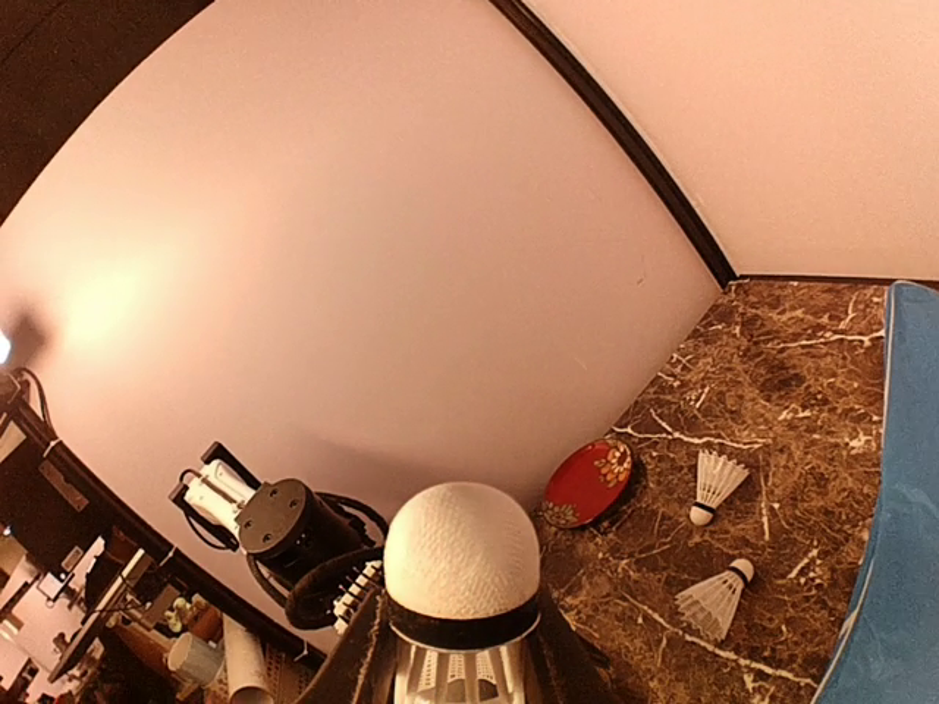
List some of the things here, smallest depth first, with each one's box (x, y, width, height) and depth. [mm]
white paper roll: [223, 616, 51, 88], 629 mm
white paper roll: [167, 634, 56, 52], 675 mm

